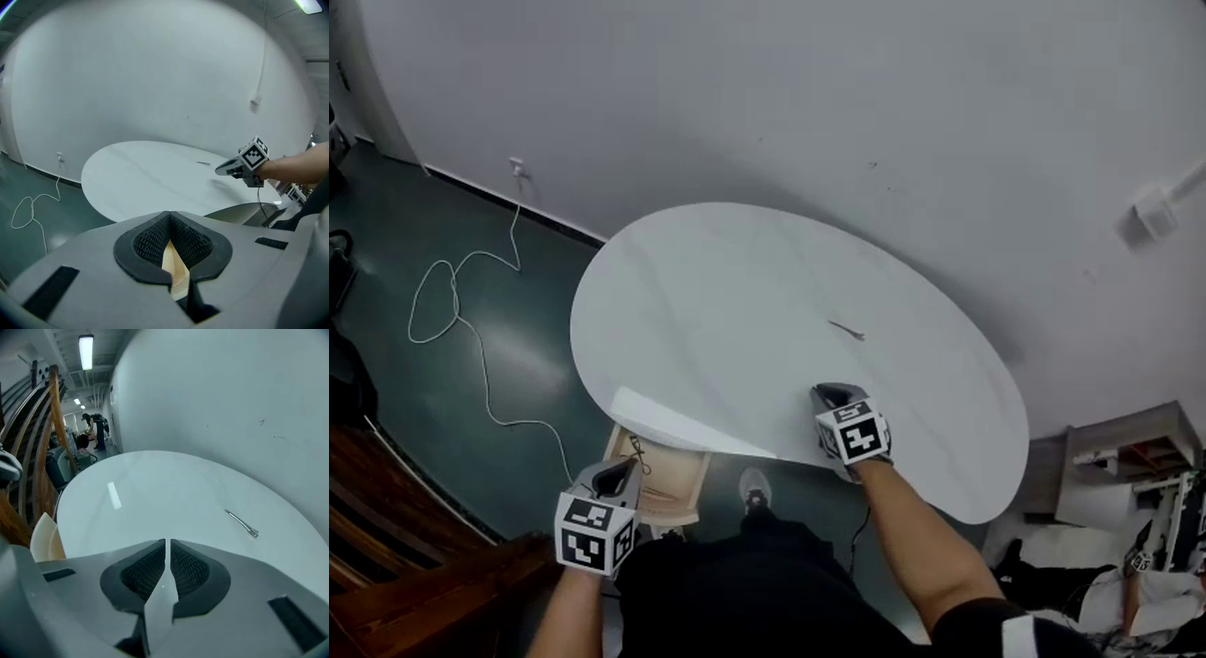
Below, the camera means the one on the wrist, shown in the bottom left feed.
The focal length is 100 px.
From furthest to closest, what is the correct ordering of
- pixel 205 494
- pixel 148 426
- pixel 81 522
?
pixel 148 426, pixel 205 494, pixel 81 522

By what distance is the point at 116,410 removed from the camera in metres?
1.936

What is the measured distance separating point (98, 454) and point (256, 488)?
3670 millimetres

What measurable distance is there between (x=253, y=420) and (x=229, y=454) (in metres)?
0.172

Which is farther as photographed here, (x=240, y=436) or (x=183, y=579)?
(x=240, y=436)

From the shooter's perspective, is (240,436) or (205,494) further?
(240,436)

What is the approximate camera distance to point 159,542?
104mm

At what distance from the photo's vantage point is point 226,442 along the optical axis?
38.1 cm

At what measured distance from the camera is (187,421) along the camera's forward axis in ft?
1.726

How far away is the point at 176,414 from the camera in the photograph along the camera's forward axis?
57.2 centimetres

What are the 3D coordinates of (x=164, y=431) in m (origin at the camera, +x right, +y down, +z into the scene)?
(-0.004, -0.494, 0.746)

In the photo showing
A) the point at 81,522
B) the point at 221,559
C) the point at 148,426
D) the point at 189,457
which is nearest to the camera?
the point at 221,559

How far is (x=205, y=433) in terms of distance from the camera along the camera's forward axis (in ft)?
1.493

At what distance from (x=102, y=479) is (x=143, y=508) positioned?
21.0 cm

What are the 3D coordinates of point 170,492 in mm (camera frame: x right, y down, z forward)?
(16, -4, 273)

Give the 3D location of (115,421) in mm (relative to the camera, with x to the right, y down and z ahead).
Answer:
(-1290, -1864, 2249)

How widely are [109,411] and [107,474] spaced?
3.835m

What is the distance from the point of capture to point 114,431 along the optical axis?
265.4 cm

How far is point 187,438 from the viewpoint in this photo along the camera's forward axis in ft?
1.894

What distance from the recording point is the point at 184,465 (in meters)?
0.403

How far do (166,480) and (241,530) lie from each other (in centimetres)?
23.7

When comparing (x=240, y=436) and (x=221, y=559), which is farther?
(x=240, y=436)

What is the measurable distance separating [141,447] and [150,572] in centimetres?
139.1
